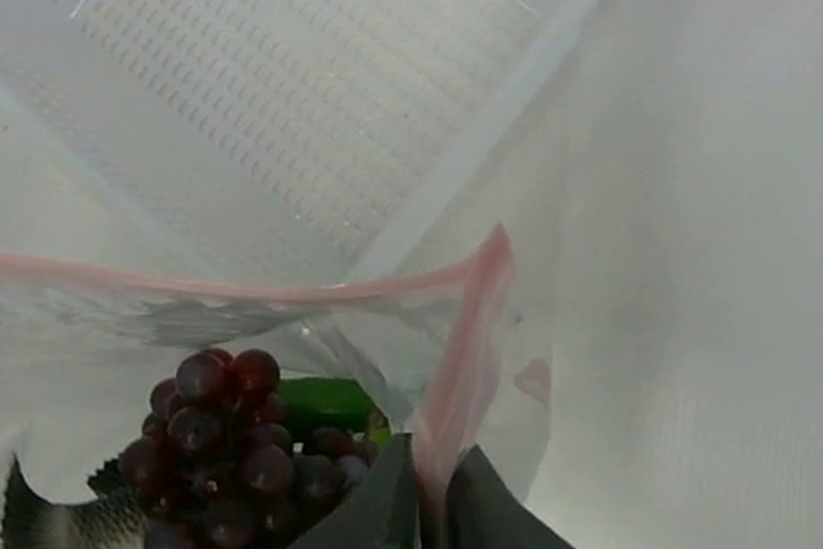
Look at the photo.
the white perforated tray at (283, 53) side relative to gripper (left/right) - left
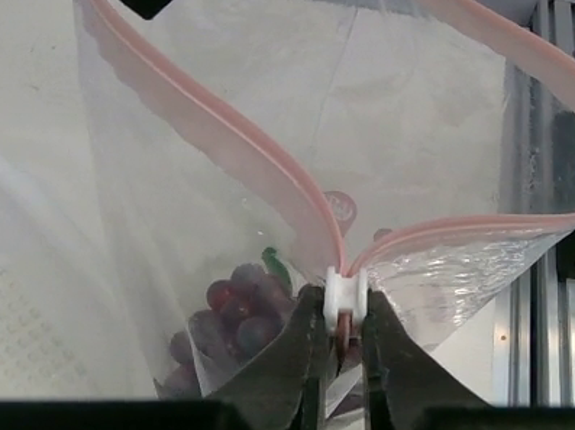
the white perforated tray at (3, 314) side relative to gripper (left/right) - left
